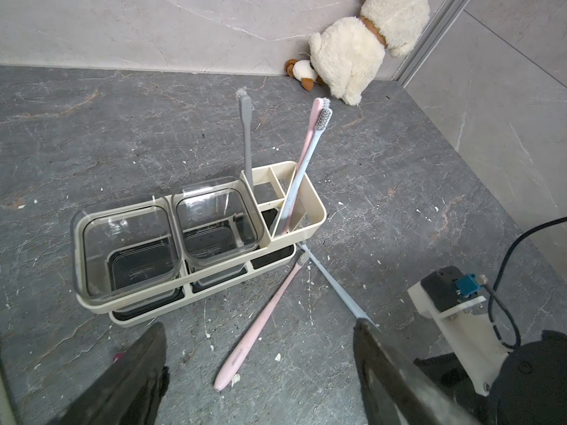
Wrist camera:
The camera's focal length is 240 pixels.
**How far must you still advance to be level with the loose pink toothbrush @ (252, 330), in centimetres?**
12.5 centimetres

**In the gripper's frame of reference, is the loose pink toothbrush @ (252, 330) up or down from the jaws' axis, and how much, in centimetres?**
16.5 centimetres down

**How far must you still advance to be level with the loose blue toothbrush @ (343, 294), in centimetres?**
18.1 centimetres

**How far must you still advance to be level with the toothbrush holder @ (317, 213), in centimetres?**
17.3 centimetres

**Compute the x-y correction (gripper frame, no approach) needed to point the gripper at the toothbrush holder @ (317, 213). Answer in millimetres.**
63 millimetres to the right; 45 millimetres down

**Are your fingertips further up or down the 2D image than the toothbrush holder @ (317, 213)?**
down

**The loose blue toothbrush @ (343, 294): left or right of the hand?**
right

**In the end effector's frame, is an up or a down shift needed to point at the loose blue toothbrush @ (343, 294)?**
down

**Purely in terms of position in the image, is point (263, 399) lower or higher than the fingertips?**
lower

